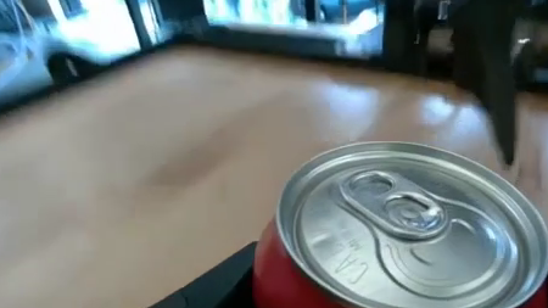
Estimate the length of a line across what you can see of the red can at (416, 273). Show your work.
Actual size ~ 5.5 cm
Edge pixels: (255, 273), (547, 273)
Size in pixels = 547 - 255 = 292 px
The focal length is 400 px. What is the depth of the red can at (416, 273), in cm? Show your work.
Distance from the camera = focal length * actual size / size in pixels = 400 * 5.5 / 292 = 7.5 cm
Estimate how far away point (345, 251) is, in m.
0.074
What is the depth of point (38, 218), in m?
0.291
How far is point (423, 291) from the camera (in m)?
0.067
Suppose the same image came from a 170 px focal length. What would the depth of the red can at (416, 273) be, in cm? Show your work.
Distance from the camera = focal length * actual size / size in pixels = 170 * 5.5 / 292 = 3.2 cm
